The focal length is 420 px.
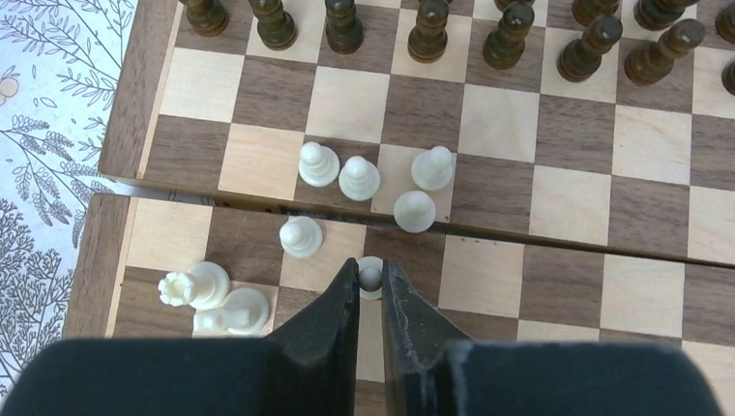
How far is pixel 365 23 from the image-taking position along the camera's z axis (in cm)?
17.7

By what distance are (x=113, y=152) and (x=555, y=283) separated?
18.3cm

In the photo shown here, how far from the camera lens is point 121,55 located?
0.678ft

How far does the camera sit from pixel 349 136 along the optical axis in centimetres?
16.9

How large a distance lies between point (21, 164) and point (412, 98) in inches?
7.34

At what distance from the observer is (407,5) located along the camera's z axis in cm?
17.8

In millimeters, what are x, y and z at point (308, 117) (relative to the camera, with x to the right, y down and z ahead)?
(-24, -36, 171)

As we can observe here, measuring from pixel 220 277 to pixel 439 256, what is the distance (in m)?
0.083

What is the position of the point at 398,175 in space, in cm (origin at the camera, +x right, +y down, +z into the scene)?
(1.2, -1.3, 16.5)

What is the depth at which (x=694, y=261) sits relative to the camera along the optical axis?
15.9 cm

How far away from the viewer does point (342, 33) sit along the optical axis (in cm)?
16.4

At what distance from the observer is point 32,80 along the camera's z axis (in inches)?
8.12

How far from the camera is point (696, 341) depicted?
152mm

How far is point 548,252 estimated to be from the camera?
158mm

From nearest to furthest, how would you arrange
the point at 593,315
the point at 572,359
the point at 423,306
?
1. the point at 572,359
2. the point at 423,306
3. the point at 593,315

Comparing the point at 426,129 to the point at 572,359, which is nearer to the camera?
the point at 572,359

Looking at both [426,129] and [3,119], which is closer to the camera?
[426,129]

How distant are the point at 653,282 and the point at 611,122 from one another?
64 mm

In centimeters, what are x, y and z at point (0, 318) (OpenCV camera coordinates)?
(-16.6, 5.0, 18.9)

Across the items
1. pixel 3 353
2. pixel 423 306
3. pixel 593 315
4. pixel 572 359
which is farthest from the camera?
pixel 3 353

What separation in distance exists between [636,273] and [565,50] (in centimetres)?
9.1

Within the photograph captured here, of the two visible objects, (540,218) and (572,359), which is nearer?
(572,359)

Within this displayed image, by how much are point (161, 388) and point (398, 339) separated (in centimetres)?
5.3
